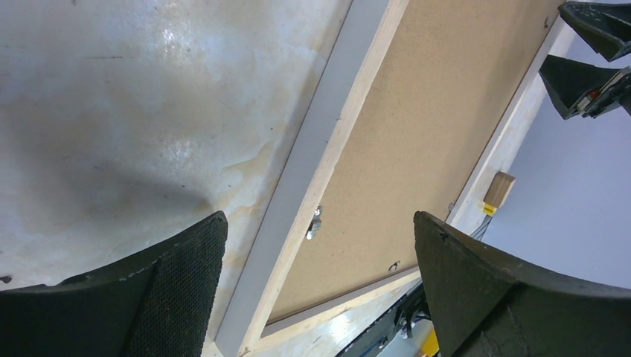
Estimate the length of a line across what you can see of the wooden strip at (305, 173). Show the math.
Physical span ≈ 2.4 cm
Endpoints: (286, 165), (327, 183)
Apparent span = √((327 − 286)² + (183 − 165)²) = 45 px
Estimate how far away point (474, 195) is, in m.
0.546
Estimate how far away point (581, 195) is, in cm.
64.2
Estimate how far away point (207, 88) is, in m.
0.124
